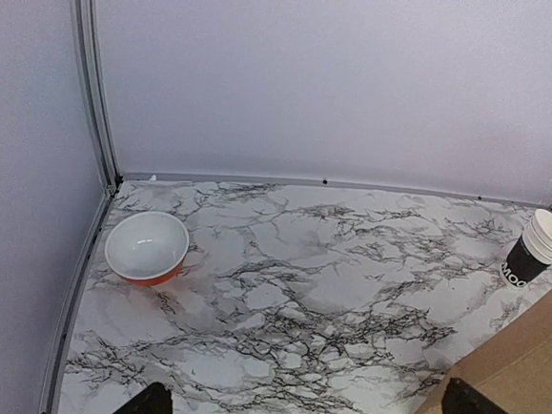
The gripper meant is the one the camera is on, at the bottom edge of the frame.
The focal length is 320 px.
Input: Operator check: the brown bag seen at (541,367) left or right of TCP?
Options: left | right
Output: right
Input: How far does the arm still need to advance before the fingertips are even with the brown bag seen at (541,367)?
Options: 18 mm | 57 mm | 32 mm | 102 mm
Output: 57 mm
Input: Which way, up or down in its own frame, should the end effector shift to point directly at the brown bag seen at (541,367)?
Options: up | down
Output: down
